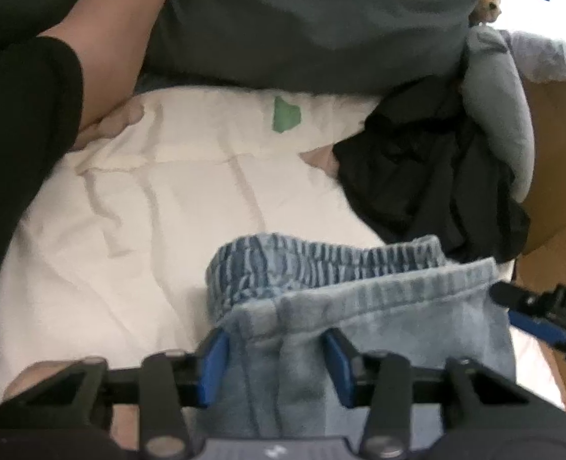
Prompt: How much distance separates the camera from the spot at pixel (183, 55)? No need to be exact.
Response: 347 mm

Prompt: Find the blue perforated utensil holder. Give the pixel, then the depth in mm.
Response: I can't spot any blue perforated utensil holder.

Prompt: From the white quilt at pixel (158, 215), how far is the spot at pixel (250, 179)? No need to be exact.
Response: 103 mm

